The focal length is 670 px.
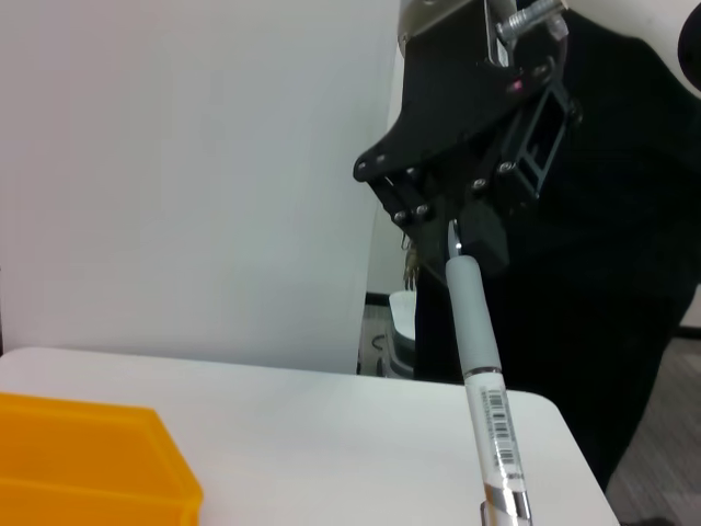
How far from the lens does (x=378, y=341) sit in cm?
256.6

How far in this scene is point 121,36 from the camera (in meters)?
0.64

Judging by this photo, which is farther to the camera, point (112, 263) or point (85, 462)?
point (112, 263)

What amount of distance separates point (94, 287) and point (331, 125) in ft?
1.01

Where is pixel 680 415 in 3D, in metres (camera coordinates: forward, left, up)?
(2.287, -1.145, -0.510)

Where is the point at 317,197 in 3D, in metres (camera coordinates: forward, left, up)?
(0.703, 0.028, 0.072)

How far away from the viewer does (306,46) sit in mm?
650

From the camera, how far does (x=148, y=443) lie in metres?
0.42

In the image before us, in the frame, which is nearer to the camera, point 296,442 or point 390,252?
point 296,442

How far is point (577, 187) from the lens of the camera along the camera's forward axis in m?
0.91

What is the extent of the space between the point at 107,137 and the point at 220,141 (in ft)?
0.36

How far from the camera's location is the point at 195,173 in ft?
2.25

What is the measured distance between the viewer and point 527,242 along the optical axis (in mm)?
952

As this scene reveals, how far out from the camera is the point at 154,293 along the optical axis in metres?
0.73

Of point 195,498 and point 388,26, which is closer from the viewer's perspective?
point 195,498

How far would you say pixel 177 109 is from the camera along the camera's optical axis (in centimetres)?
66.3

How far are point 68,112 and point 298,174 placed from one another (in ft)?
0.76

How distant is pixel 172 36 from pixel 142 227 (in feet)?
0.64

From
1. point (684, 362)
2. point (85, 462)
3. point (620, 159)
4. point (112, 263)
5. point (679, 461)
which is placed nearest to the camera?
point (85, 462)

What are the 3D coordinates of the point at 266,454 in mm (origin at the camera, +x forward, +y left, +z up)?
(585, 67, -165)

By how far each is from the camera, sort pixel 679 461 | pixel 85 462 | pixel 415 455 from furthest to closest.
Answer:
pixel 679 461, pixel 415 455, pixel 85 462

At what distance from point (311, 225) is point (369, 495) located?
0.29 meters

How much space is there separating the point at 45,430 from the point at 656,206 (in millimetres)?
805
